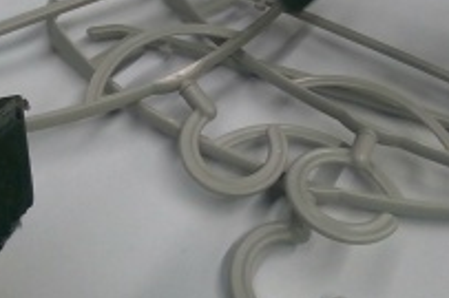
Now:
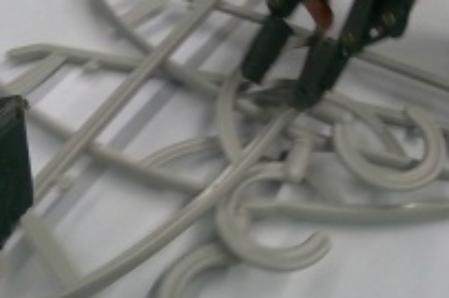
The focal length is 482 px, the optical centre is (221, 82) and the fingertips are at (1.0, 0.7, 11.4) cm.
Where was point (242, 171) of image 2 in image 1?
[310, 153]
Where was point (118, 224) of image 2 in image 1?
[196, 195]
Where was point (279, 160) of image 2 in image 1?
[345, 147]
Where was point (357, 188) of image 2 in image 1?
[416, 183]
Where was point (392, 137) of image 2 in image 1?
out of view
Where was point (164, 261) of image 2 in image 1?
[236, 233]
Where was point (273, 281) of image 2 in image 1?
[336, 261]
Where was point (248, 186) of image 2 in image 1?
[316, 167]
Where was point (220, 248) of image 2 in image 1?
[286, 225]
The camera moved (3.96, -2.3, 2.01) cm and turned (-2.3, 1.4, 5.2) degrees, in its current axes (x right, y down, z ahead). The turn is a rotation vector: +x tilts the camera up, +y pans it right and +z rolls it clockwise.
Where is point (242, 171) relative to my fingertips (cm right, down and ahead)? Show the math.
Match in image 1: (310, 153)
Lens distortion: small
With the camera's turn undone = (310, 153) rotated by (2.3, -1.4, -5.2) degrees = (303, 125)
Parallax in x = 303 − 242 = 61 px
Pixels from centre = 303 − 221 = 82 px
Depth = (focal length × move right − pixels from centre × move ahead) ÷ parallax = (482 × 3.96 − 82 × 2.01) ÷ 61 = (1908.72 − 164.82) ÷ 61 = 1743.9 ÷ 61 = 28.6 cm
Right of the camera = (x − centre x) × depth ÷ focal length = (242 − 221) × 28.6 ÷ 482 = 1.2 cm
Down from the camera = (y − centre y) × depth ÷ focal length = (171 − 82) × 28.6 ÷ 482 = 5.3 cm
Offset = (right, down, depth) − fingertips = (1.2, 5.3, 28.6) − (1.0, 0.7, 11.4) = (0.2, 4.6, 17.2) cm
If I closed now, would that point be between the fingertips? no
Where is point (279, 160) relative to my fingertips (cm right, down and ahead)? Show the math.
Match in image 1: (345, 147)
Lens distortion: small
With the camera's turn undone = (345, 147) rotated by (2.3, -1.4, -5.2) degrees = (336, 116)
Parallax in x = 336 − 279 = 57 px
Pixels from centre = 336 − 221 = 115 px
Depth = (focal length × move right − pixels from centre × move ahead) ÷ parallax = (482 × 3.96 − 115 × 2.01) ÷ 57 = (1908.72 − 231.15) ÷ 57 = 1677.57 ÷ 57 = 29.4 cm
Right of the camera = (x − centre x) × depth ÷ focal length = (279 − 221) × 29.4 ÷ 482 = 3.5 cm
Down from the camera = (y − centre y) × depth ÷ focal length = (160 − 82) × 29.4 ÷ 482 = 4.8 cm
Offset = (right, down, depth) − fingertips = (3.5, 4.8, 29.4) − (1.0, 0.7, 11.4) = (2.5, 4.1, 18.0) cm
If I closed now, would that point be between the fingertips? no
